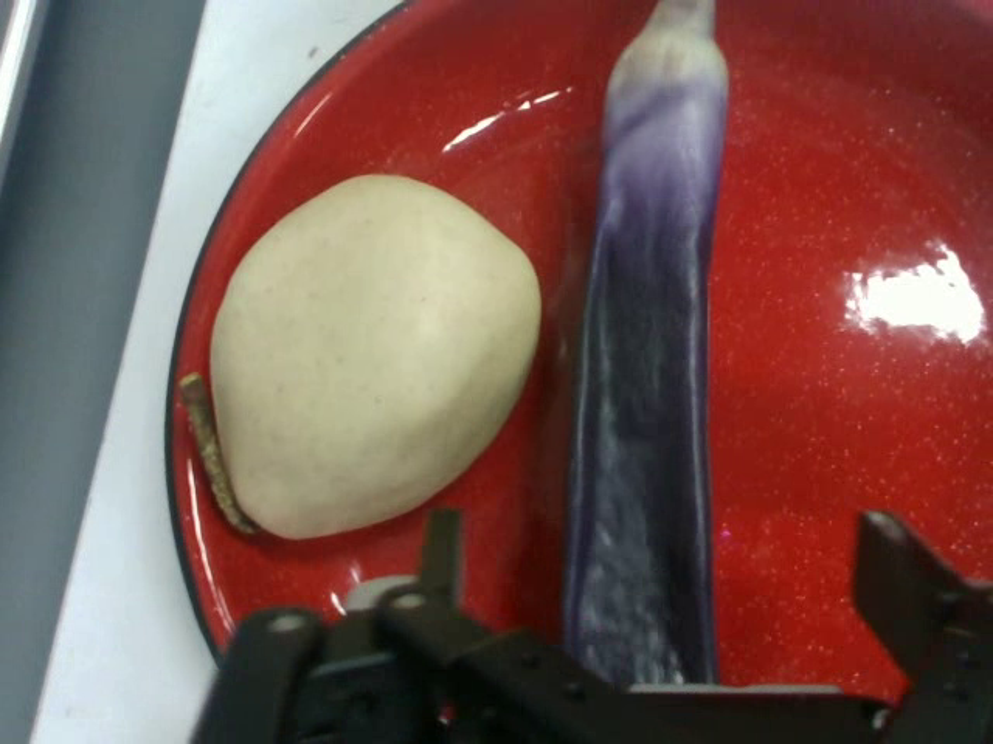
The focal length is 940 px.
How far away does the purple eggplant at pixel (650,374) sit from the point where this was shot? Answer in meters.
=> 0.220 m
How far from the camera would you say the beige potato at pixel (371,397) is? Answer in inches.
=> 7.9 in
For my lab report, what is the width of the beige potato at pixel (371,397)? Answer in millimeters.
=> 87 mm
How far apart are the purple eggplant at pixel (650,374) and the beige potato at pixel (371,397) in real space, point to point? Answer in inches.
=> 2.6 in
